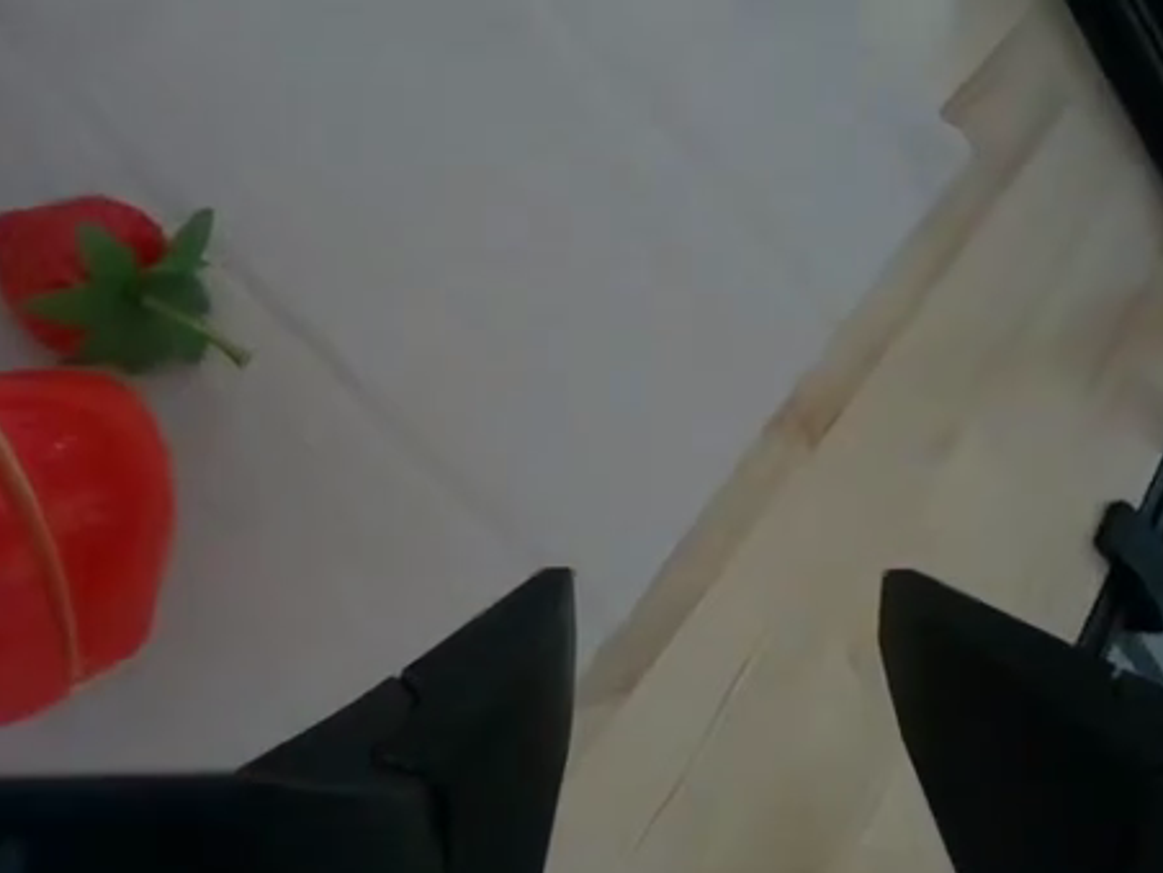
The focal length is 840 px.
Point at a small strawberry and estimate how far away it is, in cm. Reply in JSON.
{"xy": [104, 294], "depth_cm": 15.6}
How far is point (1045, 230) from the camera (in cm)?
36.6
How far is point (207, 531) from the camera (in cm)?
18.4
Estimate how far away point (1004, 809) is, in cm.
7.7
